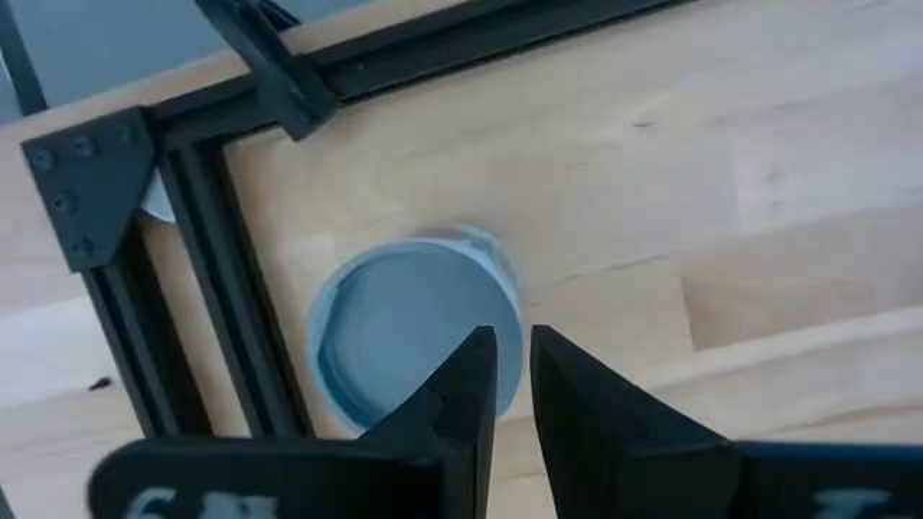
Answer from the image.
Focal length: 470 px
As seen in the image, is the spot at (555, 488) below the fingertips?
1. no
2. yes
2
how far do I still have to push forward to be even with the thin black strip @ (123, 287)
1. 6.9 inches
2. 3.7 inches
2
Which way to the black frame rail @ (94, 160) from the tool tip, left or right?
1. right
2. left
2
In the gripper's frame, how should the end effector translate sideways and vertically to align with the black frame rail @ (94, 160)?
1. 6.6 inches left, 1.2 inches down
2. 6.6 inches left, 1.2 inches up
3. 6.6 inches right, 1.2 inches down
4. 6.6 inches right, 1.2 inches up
2
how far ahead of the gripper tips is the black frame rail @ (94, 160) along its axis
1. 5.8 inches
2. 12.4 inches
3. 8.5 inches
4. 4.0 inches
4
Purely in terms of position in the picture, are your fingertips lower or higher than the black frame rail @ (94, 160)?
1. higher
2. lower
2
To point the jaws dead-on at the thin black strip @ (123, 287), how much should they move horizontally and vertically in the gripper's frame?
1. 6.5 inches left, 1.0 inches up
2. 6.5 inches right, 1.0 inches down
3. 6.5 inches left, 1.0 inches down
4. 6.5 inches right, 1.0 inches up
3
